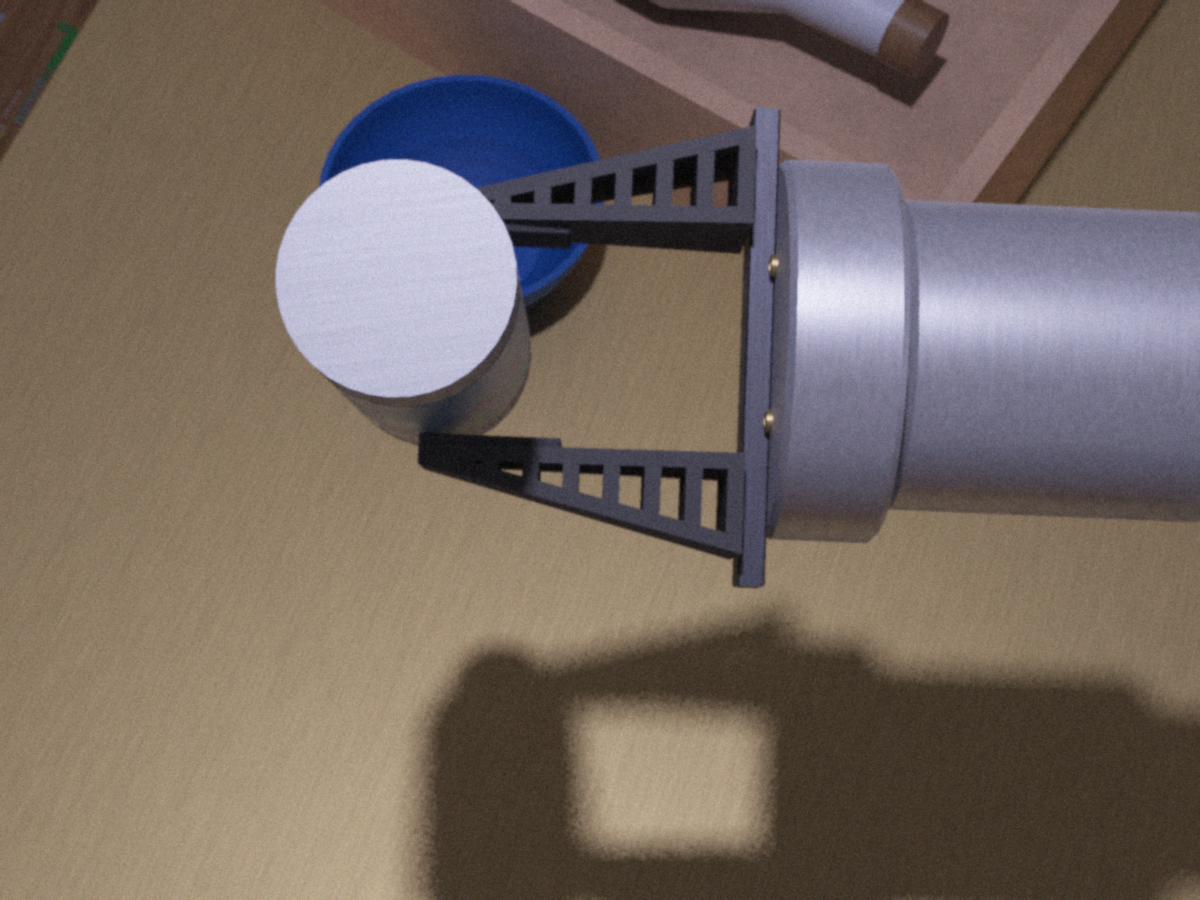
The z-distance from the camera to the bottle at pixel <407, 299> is 0.35 metres.
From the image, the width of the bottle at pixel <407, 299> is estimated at 0.04 metres.
